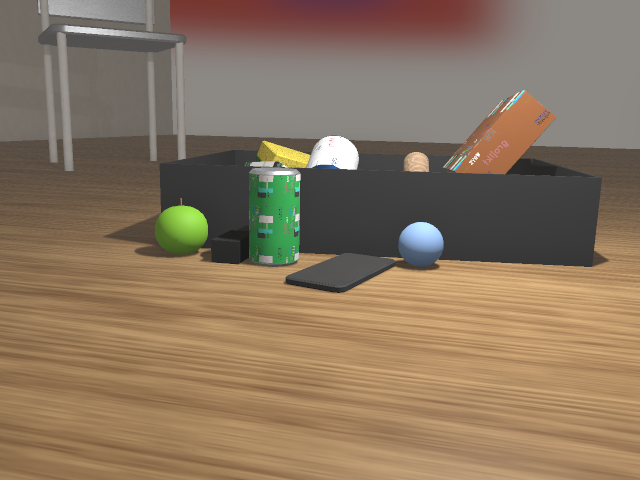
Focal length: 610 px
How far away from the viewer does the ball seen at x=420, y=244 sit?
=> approx. 768 millimeters
By what amount is the box seen at x=502, y=136 deeper than the phone seen at x=340, y=272?
=> approx. 210 millimeters
I want to know how far pixel x=393, y=420 is from the camera.
=> approx. 390 millimeters
depth check: the can seen at x=274, y=216 beyond pixel x=41, y=107? (yes/no)
=> no
Which is closer: pixel x=224, y=153, pixel x=387, y=264?
=> pixel x=387, y=264
At what distance from the camera does pixel x=473, y=157 appear?
=> approx. 947 millimeters
What distance is there between the box seen at x=502, y=136 and the can seen at x=274, y=216?
=> approx. 400 millimeters
What's the camera depth reading for pixel x=558, y=172?
=> approx. 991 millimeters
